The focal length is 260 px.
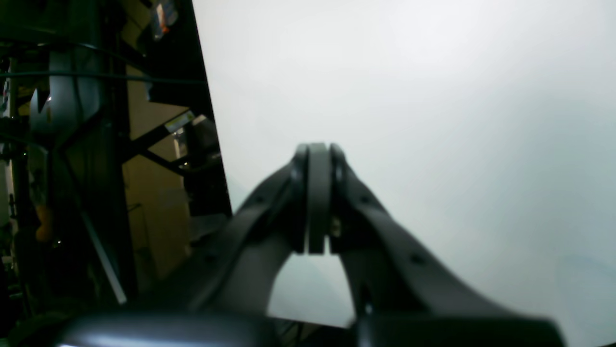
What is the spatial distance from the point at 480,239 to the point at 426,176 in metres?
0.061

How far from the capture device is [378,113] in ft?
0.799

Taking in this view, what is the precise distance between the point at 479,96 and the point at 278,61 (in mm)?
218

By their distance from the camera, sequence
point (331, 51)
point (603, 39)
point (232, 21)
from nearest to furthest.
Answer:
point (603, 39)
point (331, 51)
point (232, 21)

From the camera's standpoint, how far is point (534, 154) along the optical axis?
0.582 feet

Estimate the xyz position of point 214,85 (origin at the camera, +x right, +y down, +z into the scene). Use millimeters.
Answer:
(-150, -139, 399)

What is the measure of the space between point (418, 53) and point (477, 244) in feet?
0.532

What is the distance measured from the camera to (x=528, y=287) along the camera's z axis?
179mm

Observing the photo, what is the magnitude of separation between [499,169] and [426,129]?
0.061 metres

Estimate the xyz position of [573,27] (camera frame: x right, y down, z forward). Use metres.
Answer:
(0.167, -0.095, 0.163)

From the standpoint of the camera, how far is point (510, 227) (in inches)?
7.33

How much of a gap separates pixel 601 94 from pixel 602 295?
0.124m

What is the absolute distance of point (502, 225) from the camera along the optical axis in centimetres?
18.9

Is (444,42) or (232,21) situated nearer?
(444,42)

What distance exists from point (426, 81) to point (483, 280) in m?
0.163

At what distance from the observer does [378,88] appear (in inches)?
9.55

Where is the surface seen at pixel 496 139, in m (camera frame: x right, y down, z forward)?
(0.134, -0.027, 0.190)

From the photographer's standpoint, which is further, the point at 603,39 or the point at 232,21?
the point at 232,21

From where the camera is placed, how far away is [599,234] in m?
0.158

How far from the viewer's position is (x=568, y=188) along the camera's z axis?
167 mm

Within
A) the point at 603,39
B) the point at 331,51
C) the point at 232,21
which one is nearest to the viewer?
the point at 603,39

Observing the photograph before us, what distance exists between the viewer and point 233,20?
0.369 metres
